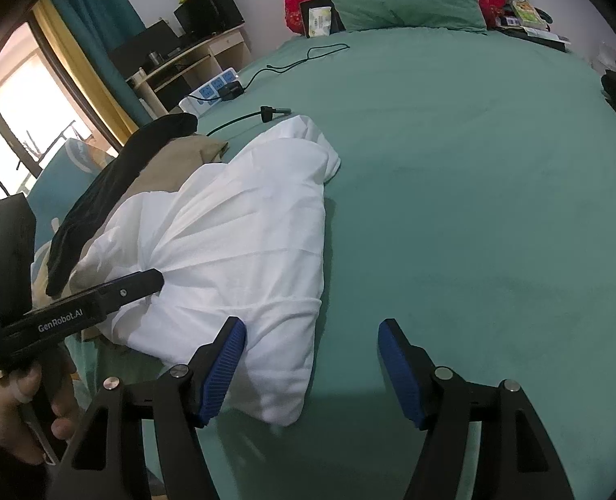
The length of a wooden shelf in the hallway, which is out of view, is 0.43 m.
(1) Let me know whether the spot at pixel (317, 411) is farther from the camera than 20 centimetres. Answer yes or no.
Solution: no
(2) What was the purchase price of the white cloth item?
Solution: The price of the white cloth item cannot be determined from the photo.
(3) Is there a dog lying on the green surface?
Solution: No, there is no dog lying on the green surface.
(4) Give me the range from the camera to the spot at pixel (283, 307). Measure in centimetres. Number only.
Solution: 11.4
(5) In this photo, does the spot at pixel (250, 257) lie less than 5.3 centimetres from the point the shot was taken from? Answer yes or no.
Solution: no
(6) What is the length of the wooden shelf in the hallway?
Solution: The length of the wooden shelf in the hallway is 0.43 m.
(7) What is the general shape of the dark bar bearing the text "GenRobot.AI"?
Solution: Long and straight, with a rounded end
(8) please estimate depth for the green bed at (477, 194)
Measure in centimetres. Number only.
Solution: 15.4
